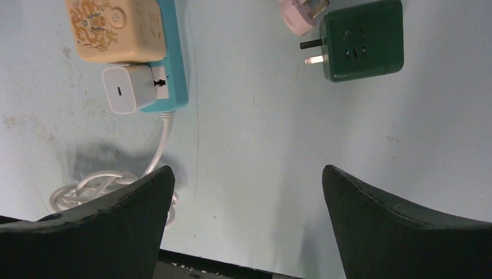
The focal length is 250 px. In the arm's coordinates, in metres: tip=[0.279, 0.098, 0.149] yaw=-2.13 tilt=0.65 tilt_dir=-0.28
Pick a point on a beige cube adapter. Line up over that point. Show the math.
Beige cube adapter: at (116, 25)
Going straight down, the gripper lands at: (273, 123)
Error right in the picture ≈ -0.114 m
Error up in the picture ≈ 0.093 m
Picture right, in the arm's axes = (cos(yaw), sin(yaw)) = (cos(-2.13), sin(-2.13)) = (-0.531, -0.848)
Picture up, in the arm's axes = (-sin(yaw), cos(yaw)) = (0.848, -0.531)
Move = error right × picture right + error up × picture up = -0.114 × (-0.531, -0.848) + 0.093 × (0.848, -0.531) = (0.139, 0.047) m
New position = tip + move = (0.279, 0.098) + (0.139, 0.047) = (0.418, 0.145) m
Length of the move = √(0.139² + 0.047²) = 0.147 m
Lined up before the move (within 0.02 m)? 0.147 ≥ 0.02, so no
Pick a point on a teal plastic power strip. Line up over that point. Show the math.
Teal plastic power strip: at (166, 104)
Going straight down, the gripper lands at: (273, 123)
Error right in the picture ≈ -0.113 m
Error up in the picture ≈ 0.022 m
Picture right, in the arm's axes = (cos(yaw), sin(yaw)) = (cos(-2.13), sin(-2.13)) = (-0.531, -0.848)
Picture up, in the arm's axes = (-sin(yaw), cos(yaw)) = (0.848, -0.531)
Move = error right × picture right + error up × picture up = -0.113 × (-0.531, -0.848) + 0.022 × (0.848, -0.531) = (0.079, 0.084) m
New position = tip + move = (0.279, 0.098) + (0.079, 0.084) = (0.358, 0.182) m
Length of the move = √(0.079² + 0.084²) = 0.115 m
Lined up before the move (within 0.02 m)? 0.115 ≥ 0.02, so no
